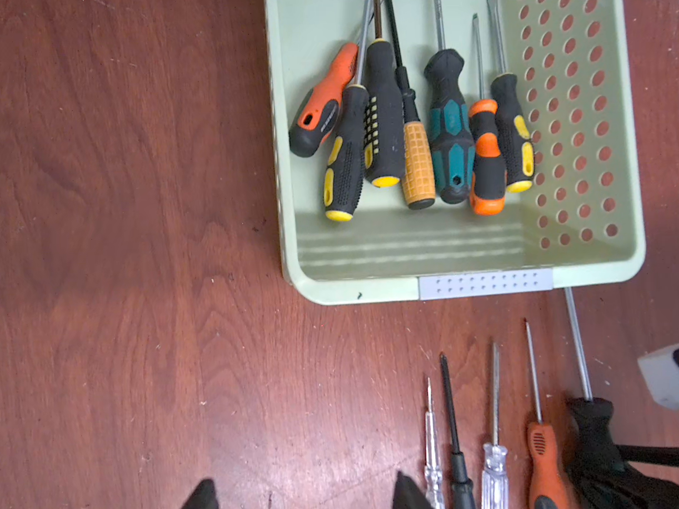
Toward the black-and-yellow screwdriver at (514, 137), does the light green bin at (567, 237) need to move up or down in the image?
up
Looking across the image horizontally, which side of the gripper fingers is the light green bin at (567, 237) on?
right
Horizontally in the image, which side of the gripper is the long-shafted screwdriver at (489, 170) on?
right
